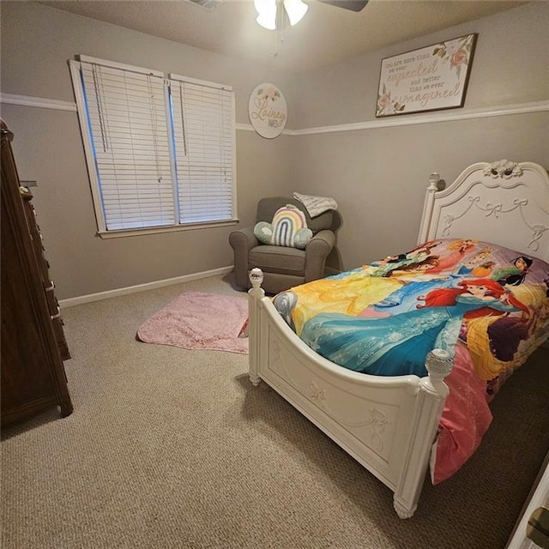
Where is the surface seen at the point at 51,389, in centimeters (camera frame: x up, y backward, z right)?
(-60, -151, -116)

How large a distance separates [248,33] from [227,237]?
197 centimetres

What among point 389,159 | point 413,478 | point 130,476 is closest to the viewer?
point 413,478

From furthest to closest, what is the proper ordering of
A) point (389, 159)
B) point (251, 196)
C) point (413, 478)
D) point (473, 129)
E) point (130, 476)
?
point (251, 196) → point (389, 159) → point (473, 129) → point (130, 476) → point (413, 478)

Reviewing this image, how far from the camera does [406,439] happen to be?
3.43 feet

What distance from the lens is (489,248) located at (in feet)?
6.82

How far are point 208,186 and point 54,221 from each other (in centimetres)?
148

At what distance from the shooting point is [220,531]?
3.56 feet

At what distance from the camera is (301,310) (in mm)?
1514

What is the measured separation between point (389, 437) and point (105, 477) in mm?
1218

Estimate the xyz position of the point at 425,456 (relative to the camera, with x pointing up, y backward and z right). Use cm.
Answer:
(-63, -100, 52)

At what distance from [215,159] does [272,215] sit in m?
0.89

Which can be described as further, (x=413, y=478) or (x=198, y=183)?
(x=198, y=183)

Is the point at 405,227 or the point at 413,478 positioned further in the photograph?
the point at 405,227

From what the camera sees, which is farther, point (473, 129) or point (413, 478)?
point (473, 129)

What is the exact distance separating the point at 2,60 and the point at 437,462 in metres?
3.51

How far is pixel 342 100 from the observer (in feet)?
10.4

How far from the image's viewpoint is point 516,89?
6.88 ft

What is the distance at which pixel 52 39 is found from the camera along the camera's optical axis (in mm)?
2211

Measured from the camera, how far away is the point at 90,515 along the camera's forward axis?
112 centimetres

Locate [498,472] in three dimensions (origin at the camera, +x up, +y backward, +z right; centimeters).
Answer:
(-91, -133, 103)

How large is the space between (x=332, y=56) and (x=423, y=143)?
1321mm

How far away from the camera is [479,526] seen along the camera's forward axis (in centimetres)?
111
